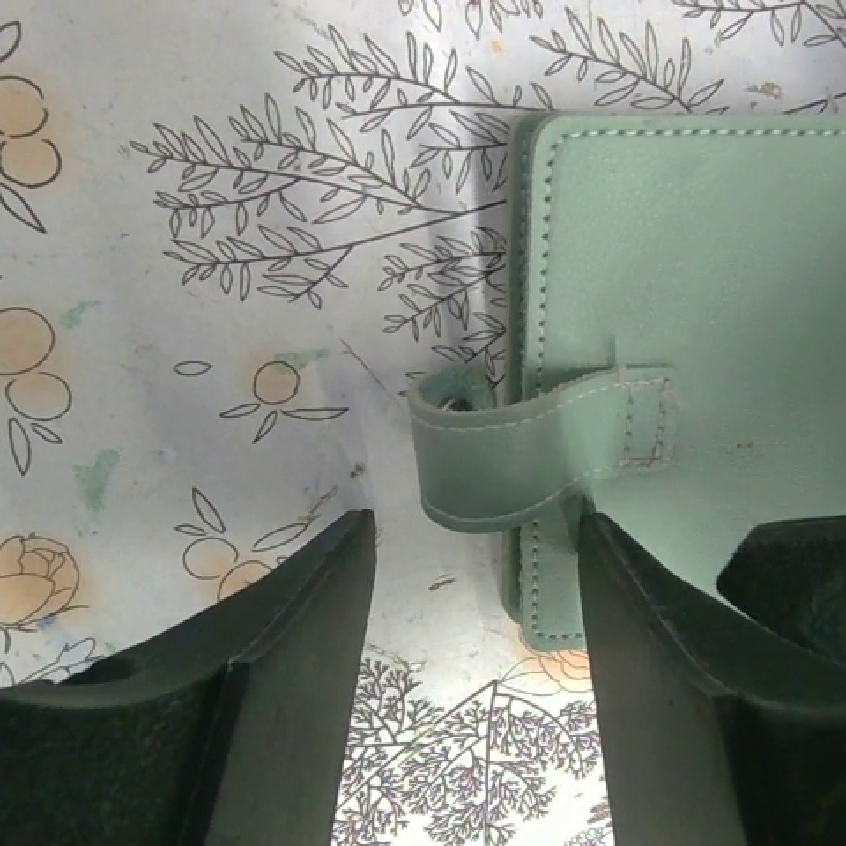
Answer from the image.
To line up with the card holder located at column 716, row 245, the gripper must shift right.
